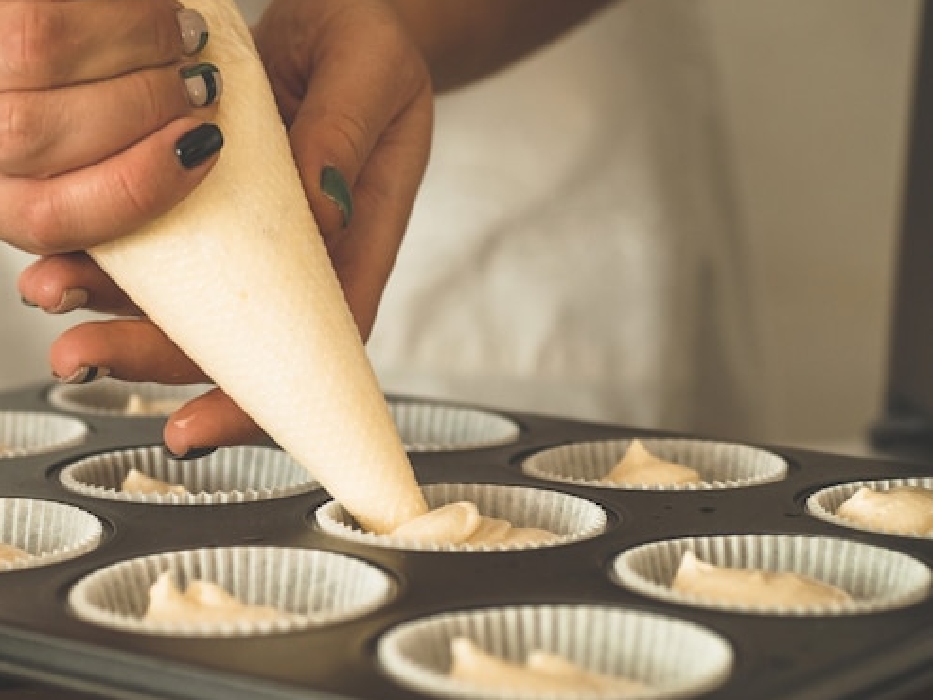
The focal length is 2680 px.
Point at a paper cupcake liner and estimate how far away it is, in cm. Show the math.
Position in the image: (566, 636)
Endpoints: (377, 651), (729, 659)
Apparent span = sqrt((729 - 377)**2 + (659 - 651)**2) = 352 px
Actual span ~ 7.1 cm
Distance = focal length * actual span / apparent span = 2680 * 7.1 / 352 = 54.1 cm
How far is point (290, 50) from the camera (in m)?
0.726
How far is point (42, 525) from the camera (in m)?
0.645
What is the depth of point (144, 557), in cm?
59.0
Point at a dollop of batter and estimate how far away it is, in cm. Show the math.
Position in the image: (534, 674)
Endpoints: (453, 661), (646, 689)
Apparent span = sqrt((646 - 453)**2 + (689 - 661)**2) = 195 px
Actual span ~ 3.8 cm
Distance = focal length * actual span / apparent span = 2680 * 3.8 / 195 = 52.2 cm
